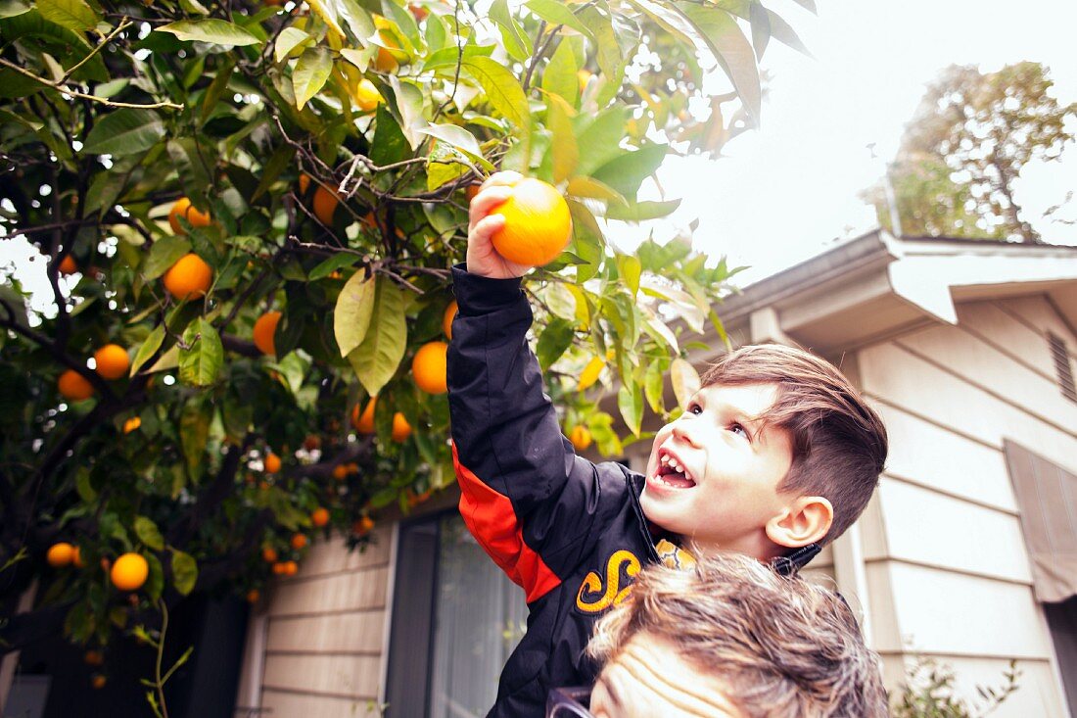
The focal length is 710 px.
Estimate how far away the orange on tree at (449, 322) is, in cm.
138.7
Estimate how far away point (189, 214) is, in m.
1.65
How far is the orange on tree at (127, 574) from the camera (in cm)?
229.5
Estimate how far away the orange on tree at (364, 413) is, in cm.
219.8
